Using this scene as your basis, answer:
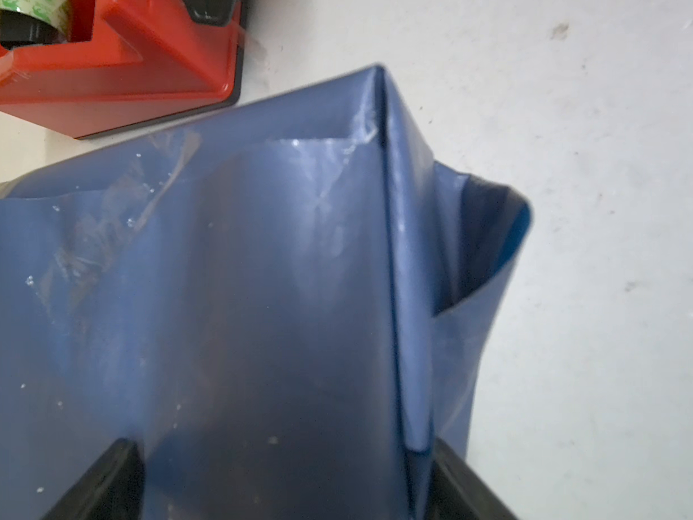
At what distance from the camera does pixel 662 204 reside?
115 millimetres

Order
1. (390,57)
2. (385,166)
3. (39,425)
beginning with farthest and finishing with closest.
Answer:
(390,57), (39,425), (385,166)

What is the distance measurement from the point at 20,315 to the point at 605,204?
18.5 centimetres

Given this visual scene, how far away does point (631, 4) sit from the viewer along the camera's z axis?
120 mm

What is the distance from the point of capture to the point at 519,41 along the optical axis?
0.429ft

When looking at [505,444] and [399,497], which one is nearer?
[399,497]

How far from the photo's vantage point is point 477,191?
0.126 metres

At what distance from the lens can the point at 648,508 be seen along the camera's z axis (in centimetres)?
11.3

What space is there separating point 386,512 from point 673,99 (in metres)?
0.122

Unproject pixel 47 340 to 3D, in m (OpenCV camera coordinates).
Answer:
(-0.096, 0.024, 0.107)

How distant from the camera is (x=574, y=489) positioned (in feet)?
0.389

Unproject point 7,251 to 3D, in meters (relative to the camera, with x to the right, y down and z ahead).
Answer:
(-0.120, -0.003, 0.115)

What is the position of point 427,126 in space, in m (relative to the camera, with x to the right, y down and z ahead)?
(0.027, -0.045, 0.141)

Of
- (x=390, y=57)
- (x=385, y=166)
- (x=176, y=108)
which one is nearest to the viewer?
(x=385, y=166)

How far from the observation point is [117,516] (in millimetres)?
75

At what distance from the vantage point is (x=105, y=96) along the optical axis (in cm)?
17.2

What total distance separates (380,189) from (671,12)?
104 millimetres

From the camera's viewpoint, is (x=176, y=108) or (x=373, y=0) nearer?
(x=373, y=0)

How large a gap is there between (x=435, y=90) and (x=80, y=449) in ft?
0.518

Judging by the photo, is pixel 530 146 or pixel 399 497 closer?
pixel 399 497

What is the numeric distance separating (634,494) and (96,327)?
15.0 centimetres

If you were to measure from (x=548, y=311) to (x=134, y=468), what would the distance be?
0.392 ft

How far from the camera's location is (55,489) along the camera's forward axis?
101 mm
